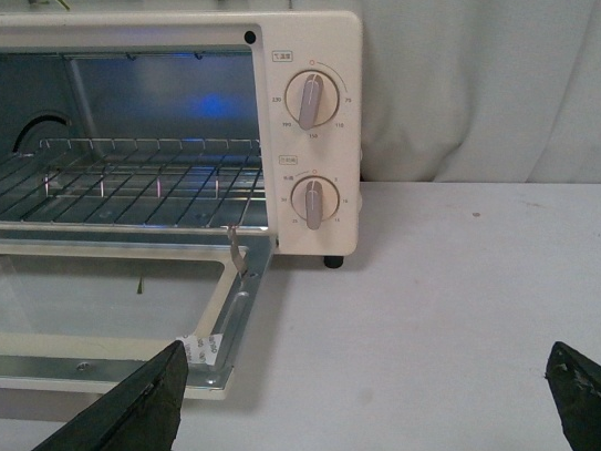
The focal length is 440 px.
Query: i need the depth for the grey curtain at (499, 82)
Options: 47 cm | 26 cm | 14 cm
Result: 47 cm
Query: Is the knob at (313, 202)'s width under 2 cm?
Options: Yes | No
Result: No
